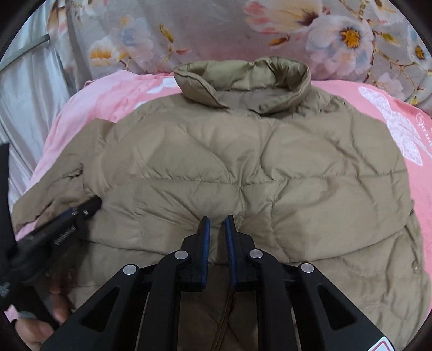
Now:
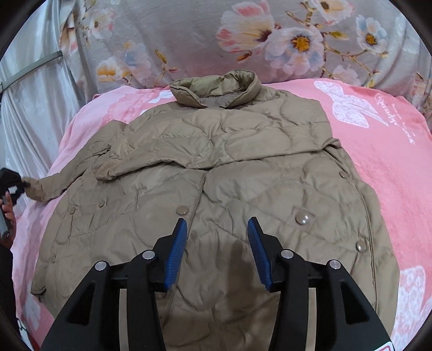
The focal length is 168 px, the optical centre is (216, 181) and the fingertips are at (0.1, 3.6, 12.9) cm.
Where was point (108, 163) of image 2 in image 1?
[76, 197]
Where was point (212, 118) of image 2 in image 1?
[244, 138]
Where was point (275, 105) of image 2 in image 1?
[342, 126]
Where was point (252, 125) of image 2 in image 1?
[318, 169]
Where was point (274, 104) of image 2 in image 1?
[339, 124]
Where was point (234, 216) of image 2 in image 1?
out of view
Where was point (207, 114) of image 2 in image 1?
[235, 127]
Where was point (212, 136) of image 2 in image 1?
[245, 184]
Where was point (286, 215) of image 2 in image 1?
out of view
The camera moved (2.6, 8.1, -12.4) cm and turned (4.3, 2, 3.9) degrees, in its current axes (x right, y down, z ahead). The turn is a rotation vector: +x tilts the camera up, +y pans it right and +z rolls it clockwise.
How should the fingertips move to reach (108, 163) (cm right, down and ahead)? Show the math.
Same point in image 1: (76, 197)
Lens distortion: too large to triangulate
Depth: about 27.0 cm
Right of the camera: about -20.5 cm
Down from the camera: about -3.4 cm
From the fingertips = (right, down, depth) - fingertips = (-20.5, -3.4, 27.0) - (0.1, 3.6, 12.9) = (-20.6, -7.0, 14.1) cm
Would closing now pinch that exact spot? no
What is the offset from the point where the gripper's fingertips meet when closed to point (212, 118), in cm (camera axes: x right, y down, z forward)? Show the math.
Same point in image 1: (244, 138)
Lens distortion: too large to triangulate
Depth: about 29.8 cm
Right of the camera: about -0.9 cm
Down from the camera: about -11.7 cm
From the fingertips = (right, down, depth) - fingertips = (-0.9, -11.7, 29.8) - (0.1, 3.6, 12.9) = (-1.0, -15.3, 16.9) cm
Would closing now pinch that exact spot? no
